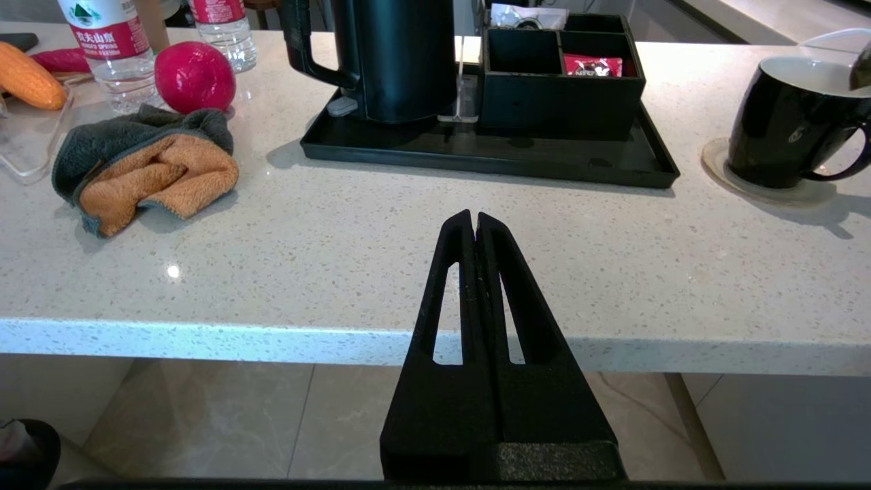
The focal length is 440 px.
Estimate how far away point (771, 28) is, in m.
0.79
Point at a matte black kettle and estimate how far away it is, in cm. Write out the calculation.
Pixel: (395, 73)
Opposite edges: (290, 61), (454, 61)
Size in pixels = 454 - 290 = 164 px
True size ≈ 16.6 cm
Distance from the camera = focal length * true size / size in pixels = 440 * 16.6 / 164 = 44.5 cm
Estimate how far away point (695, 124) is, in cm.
50.9
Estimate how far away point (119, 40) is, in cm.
44.9
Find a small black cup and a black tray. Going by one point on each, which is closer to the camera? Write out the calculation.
Small black cup: pixel (803, 113), depth ≈ 35.9 cm
Black tray: pixel (427, 143), depth ≈ 46.6 cm
Comparison: 35.9 < 46.6
Answer: small black cup
